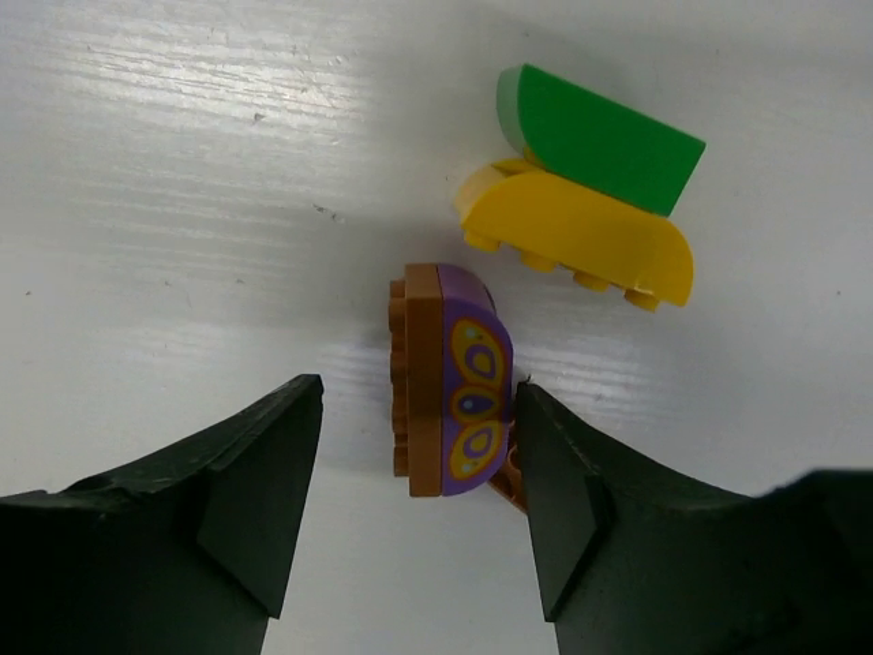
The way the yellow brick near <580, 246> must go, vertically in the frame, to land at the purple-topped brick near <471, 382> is down.
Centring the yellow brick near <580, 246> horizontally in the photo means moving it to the left.
